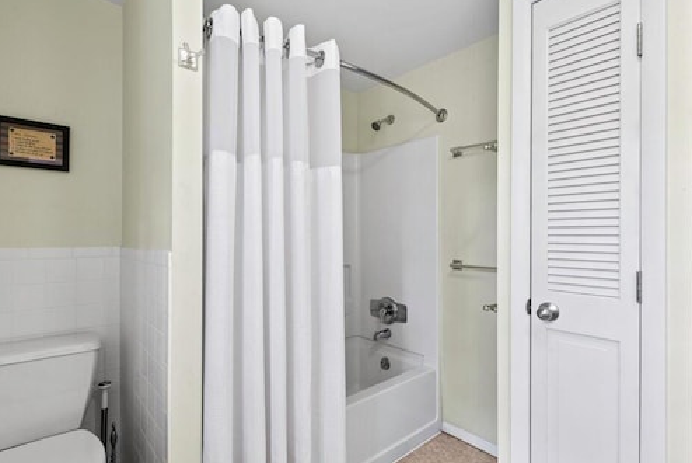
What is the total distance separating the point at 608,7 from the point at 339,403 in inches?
69.2

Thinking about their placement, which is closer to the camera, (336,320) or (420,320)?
(336,320)

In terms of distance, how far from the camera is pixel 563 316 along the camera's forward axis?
138 centimetres

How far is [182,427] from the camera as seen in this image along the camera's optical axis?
1223mm

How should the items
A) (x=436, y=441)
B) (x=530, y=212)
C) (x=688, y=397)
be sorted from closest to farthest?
(x=688, y=397) → (x=530, y=212) → (x=436, y=441)

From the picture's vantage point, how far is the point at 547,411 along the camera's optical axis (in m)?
1.41

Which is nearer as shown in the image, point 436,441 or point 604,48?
point 604,48

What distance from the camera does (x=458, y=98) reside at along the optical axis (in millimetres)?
2372

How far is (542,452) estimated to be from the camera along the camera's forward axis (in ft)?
4.65

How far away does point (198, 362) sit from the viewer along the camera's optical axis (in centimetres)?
126

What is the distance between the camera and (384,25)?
2101mm

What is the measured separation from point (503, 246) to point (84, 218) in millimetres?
1938

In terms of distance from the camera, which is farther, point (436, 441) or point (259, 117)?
point (436, 441)

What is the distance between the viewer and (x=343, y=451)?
1570mm

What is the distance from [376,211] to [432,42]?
47.4 inches

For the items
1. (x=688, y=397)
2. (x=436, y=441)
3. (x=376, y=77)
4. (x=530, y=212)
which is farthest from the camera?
(x=436, y=441)

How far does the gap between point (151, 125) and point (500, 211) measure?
144 cm

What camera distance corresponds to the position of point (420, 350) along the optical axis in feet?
8.33

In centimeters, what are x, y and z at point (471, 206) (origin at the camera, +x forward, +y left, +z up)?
(230, -76, 15)

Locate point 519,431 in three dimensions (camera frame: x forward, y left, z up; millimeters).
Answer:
(1470, -673, -780)

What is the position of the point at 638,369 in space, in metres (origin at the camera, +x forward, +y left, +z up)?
(1.22, -0.93, -0.44)

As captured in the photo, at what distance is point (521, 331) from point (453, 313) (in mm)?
913

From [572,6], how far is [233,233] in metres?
1.46
